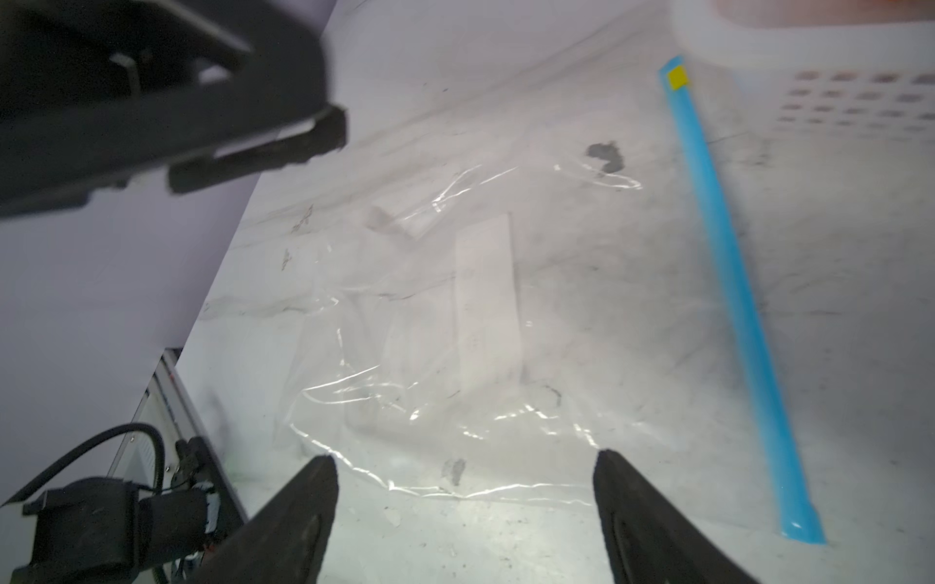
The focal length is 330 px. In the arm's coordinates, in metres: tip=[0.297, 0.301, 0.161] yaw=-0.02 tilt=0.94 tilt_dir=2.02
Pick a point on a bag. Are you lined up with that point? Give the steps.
Bag: pixel (430, 329)
Spot straight below the gripper: (576, 433)
Offset right in the picture ≈ -0.115 m
Offset up in the picture ≈ 0.077 m
Picture right, in the arm's axes = (cos(yaw), sin(yaw)) = (cos(-0.02), sin(-0.02)) = (1.000, -0.020)
Picture up, in the arm's axes = (-sin(yaw), cos(yaw)) = (0.020, 1.000)
Move = offset right × picture right + offset up × picture up = -0.115 × (1.000, -0.020) + 0.077 × (0.020, 1.000) = (-0.113, 0.079) m
Goal = tip + move = (0.297, 0.301) + (-0.113, 0.079) = (0.184, 0.380) m
Distance to move = √((-0.113)² + 0.079²) = 0.138 m
Lined up (within 0.02 m)? 0.138 ≥ 0.02, so no
